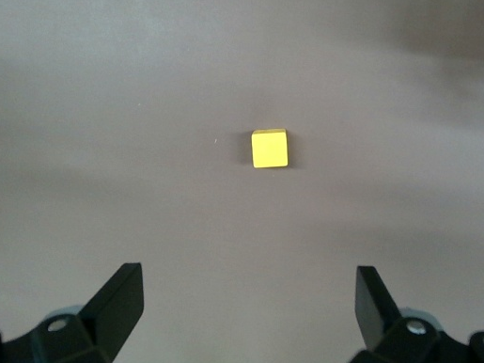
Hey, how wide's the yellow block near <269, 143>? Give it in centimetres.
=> The yellow block near <269, 143>: about 4.9 cm.
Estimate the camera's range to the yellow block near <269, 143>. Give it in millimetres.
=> Around 518 mm.
